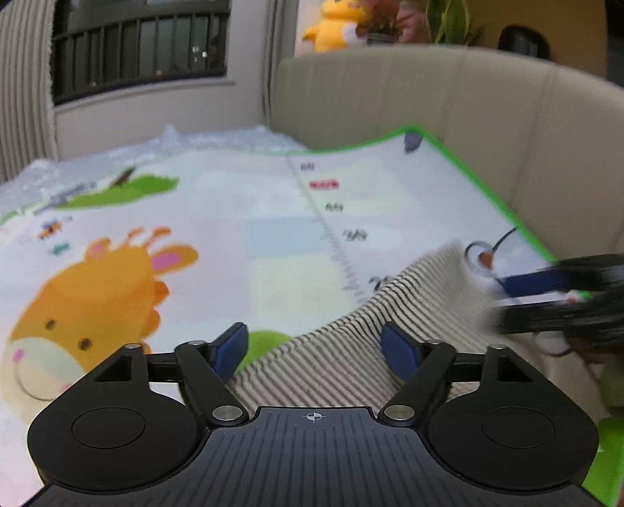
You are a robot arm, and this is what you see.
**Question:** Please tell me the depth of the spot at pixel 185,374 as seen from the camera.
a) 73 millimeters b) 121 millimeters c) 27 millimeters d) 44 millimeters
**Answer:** a) 73 millimeters

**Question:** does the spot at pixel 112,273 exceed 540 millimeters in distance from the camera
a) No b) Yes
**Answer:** a) No

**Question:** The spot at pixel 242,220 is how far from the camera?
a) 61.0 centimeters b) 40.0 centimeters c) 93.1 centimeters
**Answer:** b) 40.0 centimeters

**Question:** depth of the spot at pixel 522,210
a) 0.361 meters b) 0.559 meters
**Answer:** a) 0.361 meters

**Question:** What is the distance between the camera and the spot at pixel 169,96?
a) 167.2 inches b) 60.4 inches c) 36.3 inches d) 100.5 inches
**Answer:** b) 60.4 inches

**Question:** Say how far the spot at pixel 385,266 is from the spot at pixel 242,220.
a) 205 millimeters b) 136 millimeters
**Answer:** a) 205 millimeters

